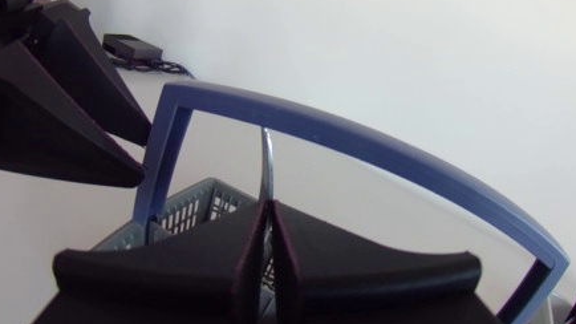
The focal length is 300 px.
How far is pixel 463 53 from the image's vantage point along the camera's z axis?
533 mm

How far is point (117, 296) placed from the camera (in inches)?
1.52

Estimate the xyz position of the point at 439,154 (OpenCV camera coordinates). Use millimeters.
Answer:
(335, -9, 608)

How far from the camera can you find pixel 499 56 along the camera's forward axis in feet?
1.619

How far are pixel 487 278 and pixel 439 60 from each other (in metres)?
0.446

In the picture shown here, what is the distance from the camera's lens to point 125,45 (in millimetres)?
807

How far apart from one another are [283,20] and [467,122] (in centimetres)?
50.8

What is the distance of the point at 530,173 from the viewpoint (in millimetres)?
510

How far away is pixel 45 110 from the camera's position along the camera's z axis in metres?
0.073

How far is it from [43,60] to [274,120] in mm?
122

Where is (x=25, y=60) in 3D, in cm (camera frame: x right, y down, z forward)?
(-8.9, -3.2, 6.9)

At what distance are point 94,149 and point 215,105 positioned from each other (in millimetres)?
50

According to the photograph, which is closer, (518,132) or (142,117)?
(142,117)

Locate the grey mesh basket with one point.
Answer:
(182, 205)

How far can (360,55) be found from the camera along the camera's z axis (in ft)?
2.106

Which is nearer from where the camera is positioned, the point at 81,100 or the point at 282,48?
the point at 81,100

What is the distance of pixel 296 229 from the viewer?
7.2 centimetres

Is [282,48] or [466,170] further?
[282,48]
